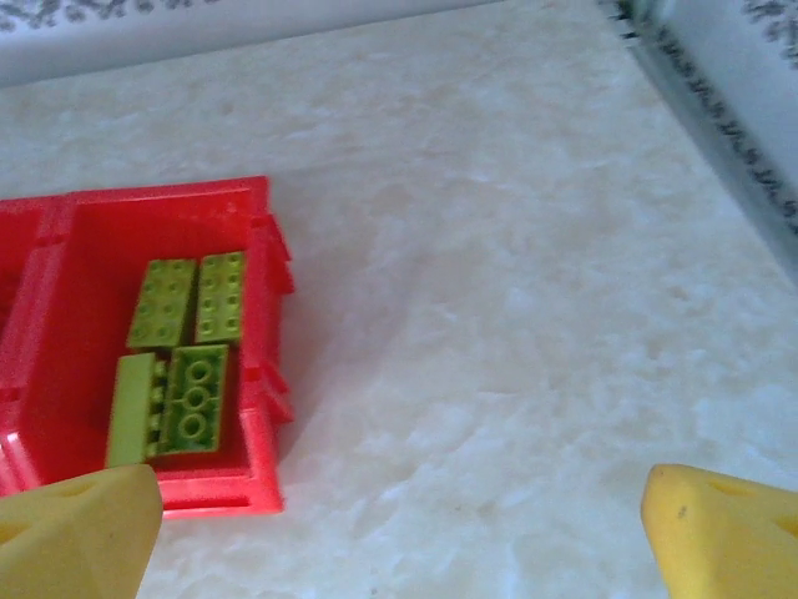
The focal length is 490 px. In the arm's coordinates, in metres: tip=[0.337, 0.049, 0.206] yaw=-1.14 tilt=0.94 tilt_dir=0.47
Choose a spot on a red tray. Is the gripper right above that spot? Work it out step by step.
Red tray: at (76, 250)
Where the gripper would land: (420, 540)
Offset right in the image ≈ -0.188 m
Offset up in the image ≈ 0.145 m
Image right, in the arm's axes = (cos(yaw), sin(yaw)) = (cos(-1.14), sin(-1.14)) = (0.418, -0.909)
Image up, in the arm's axes = (-sin(yaw), cos(yaw)) = (0.909, 0.418)
Move = offset right * image right + offset up * image up = -0.188 * (0.418, -0.909) + 0.145 * (0.909, 0.418) = (0.053, 0.232) m
Target = tip + move = (0.337, 0.049) + (0.053, 0.232) = (0.390, 0.281) m
Distance to move = sqrt(0.053^2 + 0.232^2) = 0.238 m
Lined up (within 0.02 m)? 0.238 >= 0.02, so no
